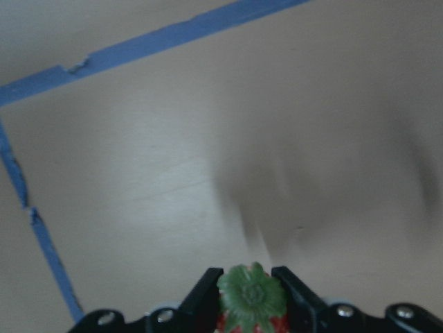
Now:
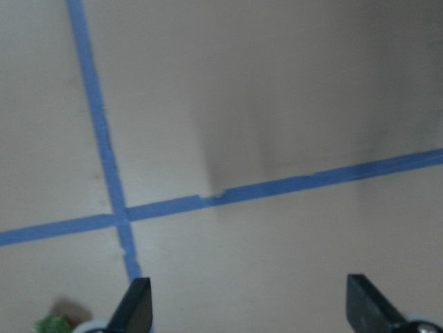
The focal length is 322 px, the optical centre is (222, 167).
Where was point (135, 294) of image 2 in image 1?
on the gripper
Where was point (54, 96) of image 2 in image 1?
out of view
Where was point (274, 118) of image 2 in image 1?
out of view
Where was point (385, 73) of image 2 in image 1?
out of view
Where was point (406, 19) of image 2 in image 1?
out of view
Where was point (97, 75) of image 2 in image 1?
out of view
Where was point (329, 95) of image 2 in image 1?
out of view
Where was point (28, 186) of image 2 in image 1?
out of view
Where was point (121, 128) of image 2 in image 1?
out of view
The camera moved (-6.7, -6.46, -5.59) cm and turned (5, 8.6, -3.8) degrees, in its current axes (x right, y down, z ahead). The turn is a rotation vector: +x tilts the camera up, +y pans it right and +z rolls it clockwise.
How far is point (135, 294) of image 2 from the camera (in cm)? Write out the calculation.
In image 1: it moves with the camera, so can't triangulate
Estimated depth ≈ 12.8 cm
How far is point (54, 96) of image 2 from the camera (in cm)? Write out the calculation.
In image 1: out of view, so can't triangulate
Estimated depth ≈ 20.8 cm
